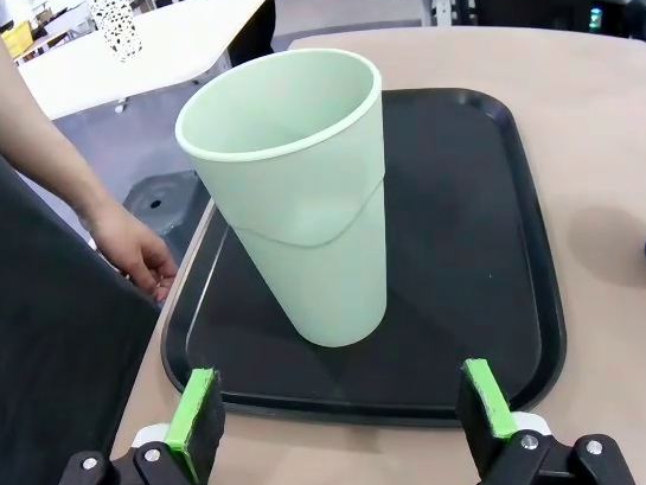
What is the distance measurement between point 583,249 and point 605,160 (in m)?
0.121

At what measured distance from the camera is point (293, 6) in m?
3.545

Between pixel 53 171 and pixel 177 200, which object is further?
pixel 177 200

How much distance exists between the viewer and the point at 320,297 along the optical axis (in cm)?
21.8

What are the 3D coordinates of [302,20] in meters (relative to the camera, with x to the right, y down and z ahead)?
(-0.178, -1.820, 3.210)

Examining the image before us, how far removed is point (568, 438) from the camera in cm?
19.7

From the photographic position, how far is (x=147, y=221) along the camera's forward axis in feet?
3.780

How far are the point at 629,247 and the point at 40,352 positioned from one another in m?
0.425

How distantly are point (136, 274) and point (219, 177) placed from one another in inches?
11.99

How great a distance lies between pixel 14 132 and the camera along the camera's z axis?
1.056 feet

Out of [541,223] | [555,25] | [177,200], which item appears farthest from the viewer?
[555,25]

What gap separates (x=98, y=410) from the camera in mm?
260

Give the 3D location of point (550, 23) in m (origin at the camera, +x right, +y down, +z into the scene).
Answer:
(0.825, -0.816, 1.279)

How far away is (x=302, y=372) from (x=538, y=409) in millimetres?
145

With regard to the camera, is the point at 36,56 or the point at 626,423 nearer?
the point at 626,423

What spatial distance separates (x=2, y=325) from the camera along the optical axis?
20.8 cm

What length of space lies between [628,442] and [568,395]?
50mm

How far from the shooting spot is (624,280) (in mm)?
253

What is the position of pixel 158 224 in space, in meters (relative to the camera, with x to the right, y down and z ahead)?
(-0.456, -0.051, 1.131)

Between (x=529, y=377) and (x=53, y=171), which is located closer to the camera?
(x=529, y=377)

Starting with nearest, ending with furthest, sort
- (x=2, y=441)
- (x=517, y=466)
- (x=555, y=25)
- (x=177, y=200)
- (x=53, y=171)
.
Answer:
(x=517, y=466)
(x=2, y=441)
(x=53, y=171)
(x=177, y=200)
(x=555, y=25)

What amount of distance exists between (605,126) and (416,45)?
0.937 feet

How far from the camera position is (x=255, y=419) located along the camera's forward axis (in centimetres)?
24.5
